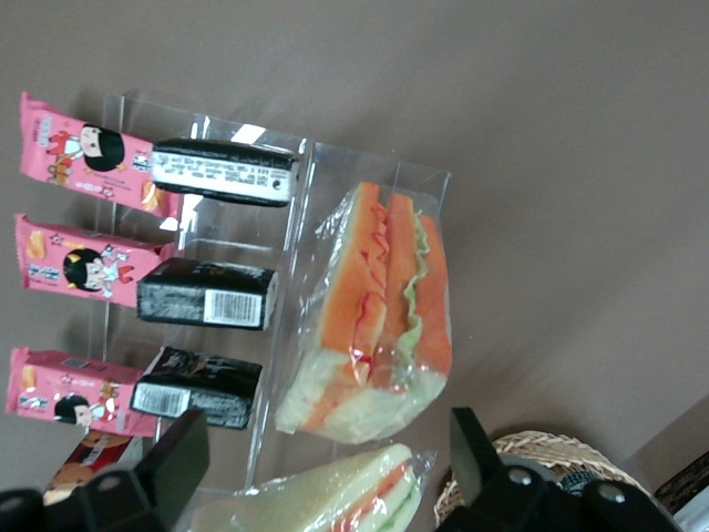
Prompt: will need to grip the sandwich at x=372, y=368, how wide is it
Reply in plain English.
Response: The sandwich at x=372, y=368: about 0.047 meters.

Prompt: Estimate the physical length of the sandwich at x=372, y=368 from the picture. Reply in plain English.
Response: Maybe 0.110 meters.

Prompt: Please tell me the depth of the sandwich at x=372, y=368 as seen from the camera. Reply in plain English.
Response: I'd say 0.141 meters.

